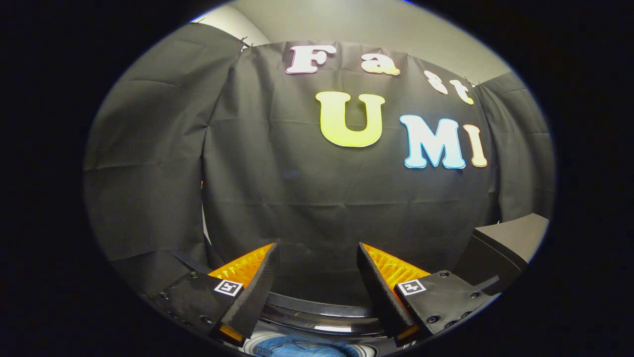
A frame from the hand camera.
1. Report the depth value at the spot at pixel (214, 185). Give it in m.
0.557 meters
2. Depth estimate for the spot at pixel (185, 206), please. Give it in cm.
44.8 centimeters
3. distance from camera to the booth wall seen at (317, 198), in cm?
66.6 centimeters
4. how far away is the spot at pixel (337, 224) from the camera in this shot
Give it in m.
0.671 meters
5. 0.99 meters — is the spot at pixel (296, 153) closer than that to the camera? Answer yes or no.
Yes
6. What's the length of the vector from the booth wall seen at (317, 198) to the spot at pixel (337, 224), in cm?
15.8 centimeters
